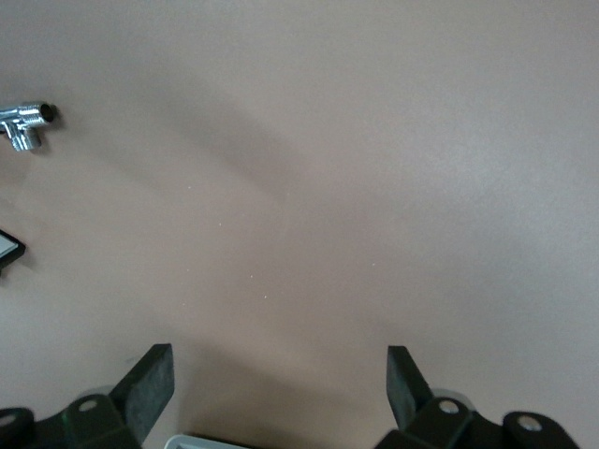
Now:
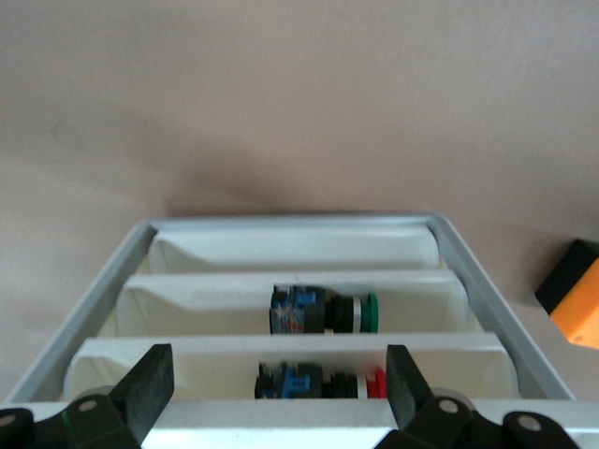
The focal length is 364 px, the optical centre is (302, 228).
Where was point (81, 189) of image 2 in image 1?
hidden
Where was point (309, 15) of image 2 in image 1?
[342, 356]
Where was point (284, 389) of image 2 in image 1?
out of view
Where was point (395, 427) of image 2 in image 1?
on the gripper
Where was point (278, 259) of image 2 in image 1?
out of view
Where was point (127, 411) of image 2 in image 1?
on the gripper
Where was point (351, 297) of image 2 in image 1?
out of view
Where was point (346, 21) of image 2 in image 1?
[366, 366]
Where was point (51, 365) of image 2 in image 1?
out of view
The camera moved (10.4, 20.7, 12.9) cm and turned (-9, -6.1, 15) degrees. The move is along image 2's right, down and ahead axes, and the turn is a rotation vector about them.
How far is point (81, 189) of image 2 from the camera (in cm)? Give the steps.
Same point in image 1: hidden, so can't triangulate
Estimated depth ≈ 33.9 cm
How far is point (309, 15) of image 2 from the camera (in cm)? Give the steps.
Same point in image 1: (342, 356)
Lens distortion: small
With the camera's turn undone = (342, 356) rotated by (9, 6.1, -15) degrees = (403, 278)
Shift in y = 278 - 15 = 263 px
Pixels from centre = 278 - 228 = 50 px
Depth = (focal length · move down - pixels from centre · move ahead) / shift = (364 · 20.7 - 50 · 12.9) / 263 = (7534.8 - 645) / 263 = 6889.8 / 263 = 26.2 cm
